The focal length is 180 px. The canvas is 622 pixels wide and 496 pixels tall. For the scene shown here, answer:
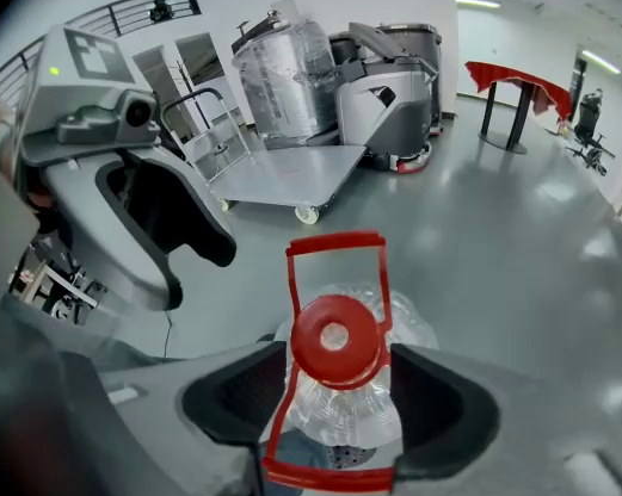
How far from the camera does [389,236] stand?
2.557 ft

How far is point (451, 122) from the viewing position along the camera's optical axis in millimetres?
1542

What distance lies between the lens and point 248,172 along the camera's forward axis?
1.246 metres

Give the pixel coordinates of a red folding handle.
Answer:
(334,247)

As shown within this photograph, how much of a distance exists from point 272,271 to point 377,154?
0.969 metres

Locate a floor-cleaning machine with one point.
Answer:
(389,67)

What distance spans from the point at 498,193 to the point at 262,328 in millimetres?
1490

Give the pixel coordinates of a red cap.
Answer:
(334, 336)

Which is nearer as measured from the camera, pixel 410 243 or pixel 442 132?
pixel 410 243

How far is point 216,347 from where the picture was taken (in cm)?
69.1

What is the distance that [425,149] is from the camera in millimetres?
1045

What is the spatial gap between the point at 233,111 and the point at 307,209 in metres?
4.682

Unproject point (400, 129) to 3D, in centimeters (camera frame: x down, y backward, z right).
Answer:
(-69.0, -85.5, 48.9)

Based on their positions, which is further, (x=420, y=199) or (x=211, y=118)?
(x=211, y=118)

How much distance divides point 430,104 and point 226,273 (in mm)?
1577

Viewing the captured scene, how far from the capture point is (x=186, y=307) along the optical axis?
88.6cm

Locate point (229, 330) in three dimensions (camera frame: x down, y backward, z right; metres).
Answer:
(0.352, -0.724, -0.359)

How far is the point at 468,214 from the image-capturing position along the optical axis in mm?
725

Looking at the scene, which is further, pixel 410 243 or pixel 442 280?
pixel 410 243

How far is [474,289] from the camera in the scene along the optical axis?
51.5 centimetres

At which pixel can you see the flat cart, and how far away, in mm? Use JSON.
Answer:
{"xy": [299, 174], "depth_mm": 998}

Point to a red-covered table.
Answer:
[519, 84]
